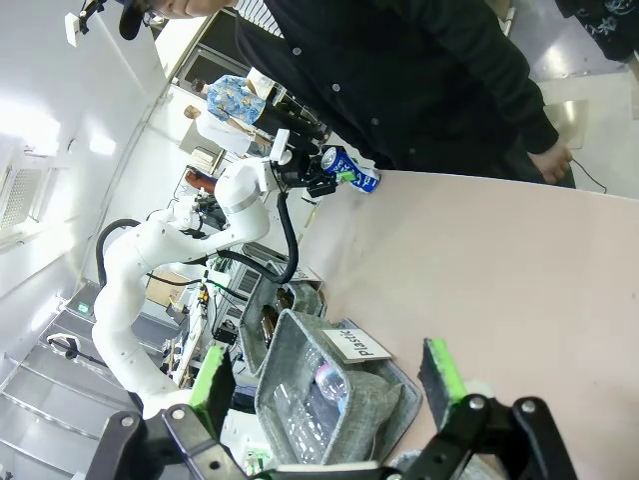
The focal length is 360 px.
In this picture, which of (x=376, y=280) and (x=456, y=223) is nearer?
(x=456, y=223)

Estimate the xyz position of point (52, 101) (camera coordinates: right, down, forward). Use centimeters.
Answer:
(-216.0, -117.8, 216.8)

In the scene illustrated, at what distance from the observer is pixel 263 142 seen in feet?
14.41

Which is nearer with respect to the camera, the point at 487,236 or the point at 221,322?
the point at 487,236

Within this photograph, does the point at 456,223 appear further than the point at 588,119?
No

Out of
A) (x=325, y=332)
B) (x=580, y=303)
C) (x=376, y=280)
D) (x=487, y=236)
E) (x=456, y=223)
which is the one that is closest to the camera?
(x=580, y=303)

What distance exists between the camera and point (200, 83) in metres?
5.13

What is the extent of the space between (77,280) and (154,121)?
2.76 m

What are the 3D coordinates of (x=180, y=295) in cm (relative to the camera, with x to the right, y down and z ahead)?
(-118.2, 40.4, 288.1)

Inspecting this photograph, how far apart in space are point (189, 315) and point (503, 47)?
2.82 m

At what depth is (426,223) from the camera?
1.907 feet

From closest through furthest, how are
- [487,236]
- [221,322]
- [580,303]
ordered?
[580,303], [487,236], [221,322]

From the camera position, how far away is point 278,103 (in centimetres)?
421.9

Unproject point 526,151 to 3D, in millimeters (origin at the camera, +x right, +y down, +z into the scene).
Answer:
(393, -182, 591)

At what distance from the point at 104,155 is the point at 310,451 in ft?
15.02

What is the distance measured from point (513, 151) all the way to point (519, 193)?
29.6 cm

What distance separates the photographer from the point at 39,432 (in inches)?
95.62

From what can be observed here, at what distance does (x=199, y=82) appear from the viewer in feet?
16.75

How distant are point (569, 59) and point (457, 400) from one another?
2.05 m

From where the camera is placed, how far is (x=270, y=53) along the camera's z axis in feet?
2.08

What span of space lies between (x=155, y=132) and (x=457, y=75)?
18.528ft

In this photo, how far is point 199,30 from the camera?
15.700ft

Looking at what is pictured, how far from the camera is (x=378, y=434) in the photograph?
431mm
